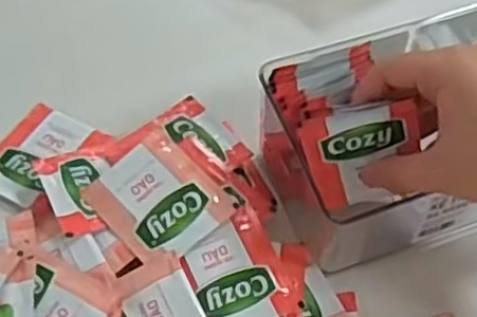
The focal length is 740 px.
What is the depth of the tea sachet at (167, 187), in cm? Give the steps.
Edge pixels: (118, 158), (195, 244)
Actual span ≈ 7.0 cm
Apparent span = √((195 − 118)² + (244 − 158)²) = 115 px
Distance from the camera = focal length × actual span ÷ apparent span = 740 × 7.0 ÷ 115 = 45.0 cm
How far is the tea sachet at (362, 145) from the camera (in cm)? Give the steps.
Edge pixels: (304, 157), (421, 137)
Actual span ≈ 6.9 cm
Apparent span = √((421 − 304)² + (157 − 137)²) = 119 px
Distance from the camera = focal length × actual span ÷ apparent span = 740 × 6.9 ÷ 119 = 42.9 cm
